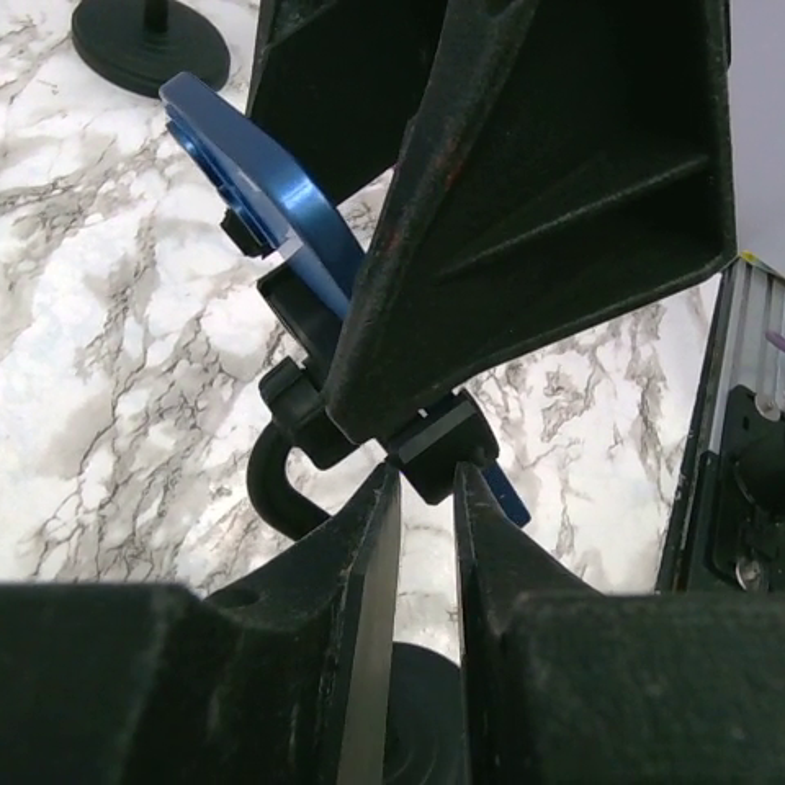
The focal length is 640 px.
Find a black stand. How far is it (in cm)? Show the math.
Position in the image: (136, 41)
Edge pixels: (77, 49), (228, 49)
Apparent size = 228 - 77 = 151 px
Actual size ≈ 11.0 cm
Depth = focal length * actual size / apparent size = 640 * 11.0 / 151 = 46.6 cm
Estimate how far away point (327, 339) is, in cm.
14.4
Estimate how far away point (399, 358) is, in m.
0.115
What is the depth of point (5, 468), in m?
0.316
